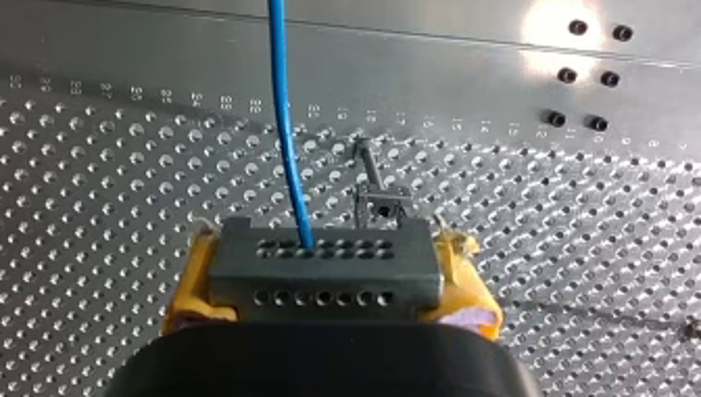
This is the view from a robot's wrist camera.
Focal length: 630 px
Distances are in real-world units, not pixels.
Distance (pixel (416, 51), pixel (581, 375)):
30.6cm
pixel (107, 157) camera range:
46.1cm
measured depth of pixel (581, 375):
53.5cm
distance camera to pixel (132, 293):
49.1cm
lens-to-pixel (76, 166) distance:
46.3cm
